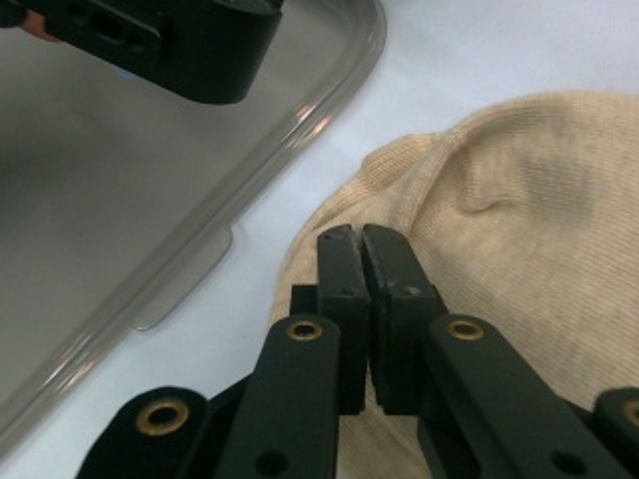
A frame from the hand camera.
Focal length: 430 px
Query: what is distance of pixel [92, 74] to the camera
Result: 18.6 centimeters.
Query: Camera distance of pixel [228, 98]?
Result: 8.9 centimeters.
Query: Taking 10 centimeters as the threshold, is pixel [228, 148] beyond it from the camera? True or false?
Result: True.
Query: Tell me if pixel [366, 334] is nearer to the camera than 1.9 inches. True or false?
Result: False.
